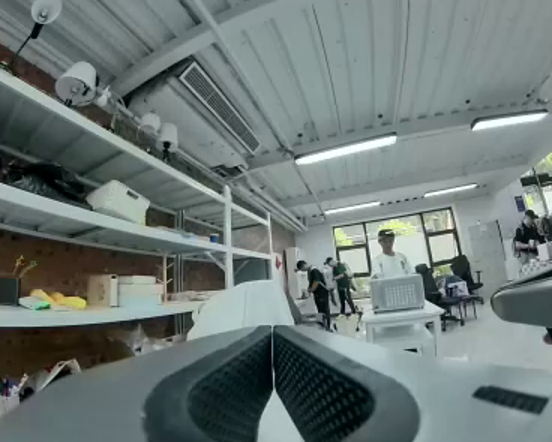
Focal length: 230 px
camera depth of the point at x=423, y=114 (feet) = 7.7
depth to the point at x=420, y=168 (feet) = 12.5
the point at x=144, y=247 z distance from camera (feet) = 5.1
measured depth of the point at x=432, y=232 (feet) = 16.2
